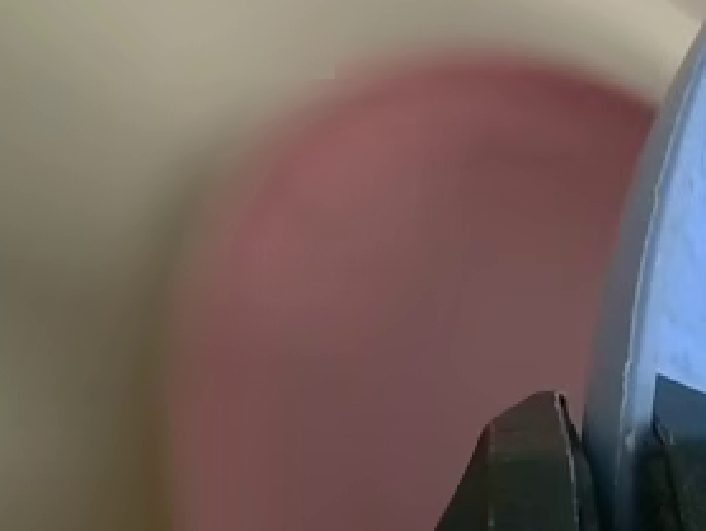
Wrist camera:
Measured from the camera, is the spot at pixel (562, 522) farther than the spot at pixel (435, 257)?
a. Yes b. No
b.

Which is farther out, the spot at pixel (339, 146) or the spot at pixel (85, 346)?
a. the spot at pixel (85, 346) b. the spot at pixel (339, 146)
b.

Which is the more distant of the spot at pixel (496, 509) and the spot at pixel (547, 115)?
a. the spot at pixel (547, 115) b. the spot at pixel (496, 509)
a.

Calculate the distance from the spot at pixel (435, 257) to the spot at pixel (496, 509).
a. 15 centimeters b. 4 centimeters c. 29 centimeters d. 8 centimeters
a.

Taking 40 centimeters as the threshold, is the spot at pixel (366, 181) beyond it from the camera?
a. Yes b. No
b.

I need the actual distance from the spot at pixel (366, 181) to the spot at pixel (85, 346), not the on-screen one.
a. 23 centimeters b. 13 centimeters c. 7 centimeters d. 41 centimeters
c.

